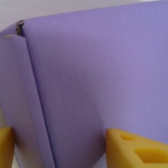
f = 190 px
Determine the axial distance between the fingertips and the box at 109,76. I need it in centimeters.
approximately 1.5 cm
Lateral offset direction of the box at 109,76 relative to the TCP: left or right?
right
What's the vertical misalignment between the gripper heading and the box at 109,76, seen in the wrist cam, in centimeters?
up 2.6 cm
